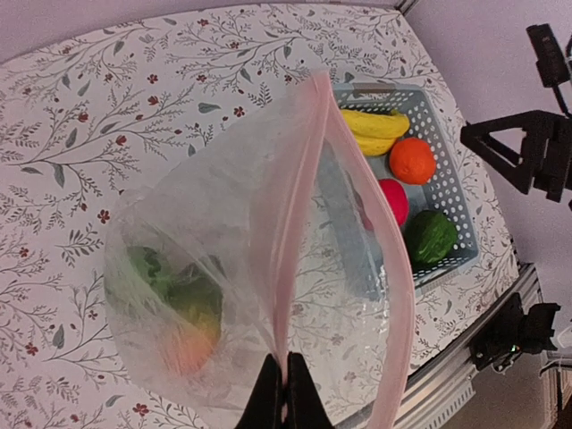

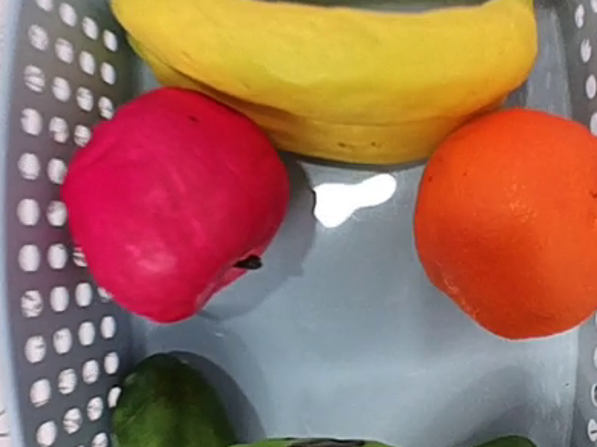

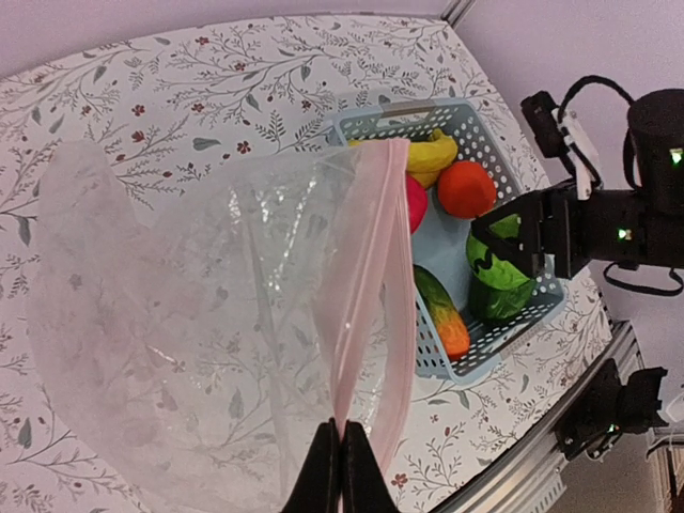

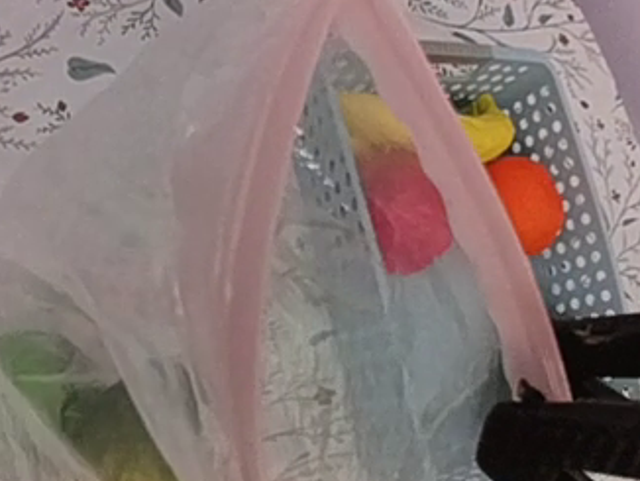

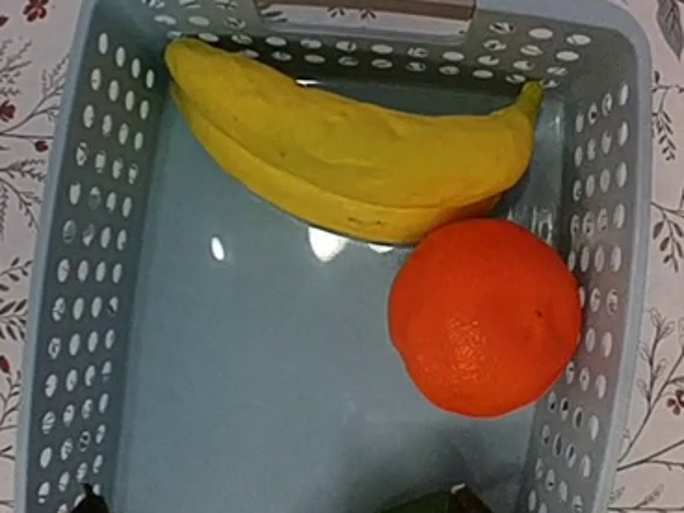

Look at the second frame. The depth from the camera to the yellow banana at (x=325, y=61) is 142 mm.
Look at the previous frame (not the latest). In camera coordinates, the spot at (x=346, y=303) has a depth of 432 mm.
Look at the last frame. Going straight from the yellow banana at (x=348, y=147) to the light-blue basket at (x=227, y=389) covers 131 mm.
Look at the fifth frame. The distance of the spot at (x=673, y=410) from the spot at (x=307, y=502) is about 180 mm.
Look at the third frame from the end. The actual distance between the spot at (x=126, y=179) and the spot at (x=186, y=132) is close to 89 mm.
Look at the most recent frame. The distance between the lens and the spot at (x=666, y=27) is 282 mm.
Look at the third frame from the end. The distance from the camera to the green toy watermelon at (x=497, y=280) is 318 mm.
